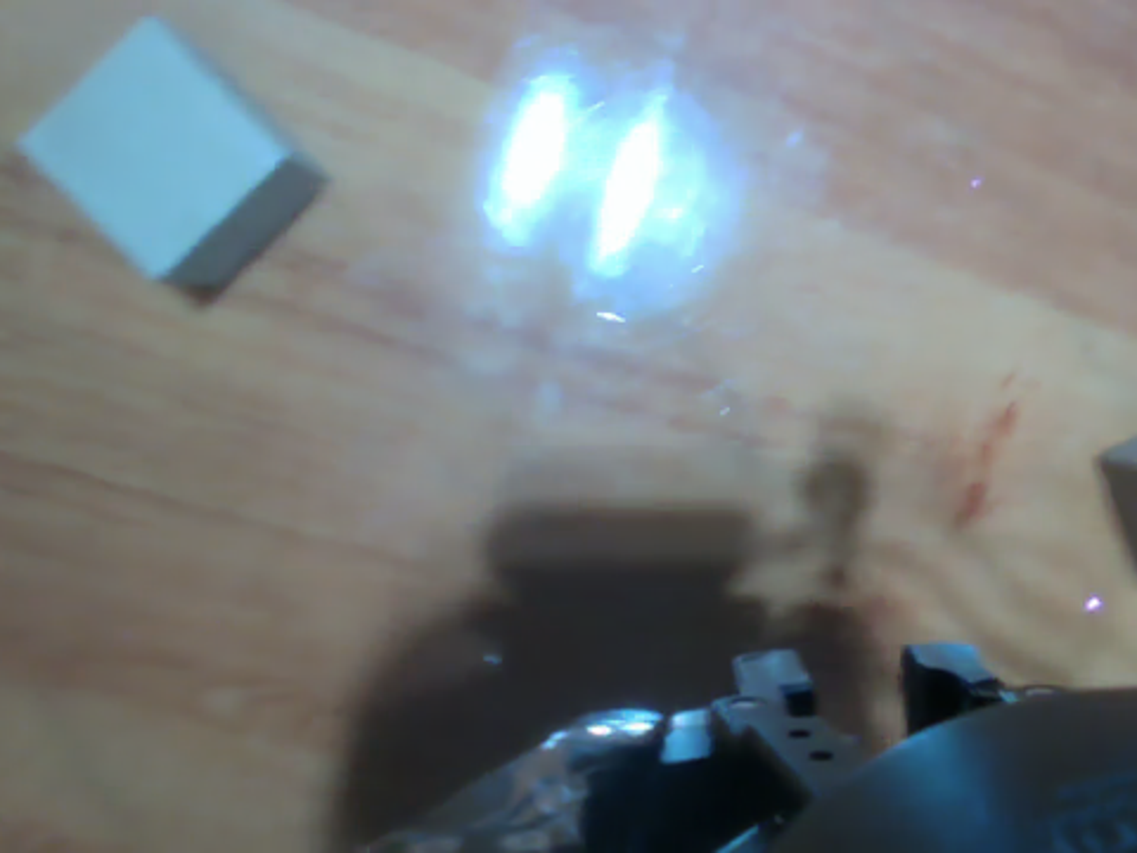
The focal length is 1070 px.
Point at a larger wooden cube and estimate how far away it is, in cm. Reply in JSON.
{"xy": [155, 174], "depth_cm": 33.9}
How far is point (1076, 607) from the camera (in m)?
0.441
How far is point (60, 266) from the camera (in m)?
0.396
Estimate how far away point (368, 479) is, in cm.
41.2
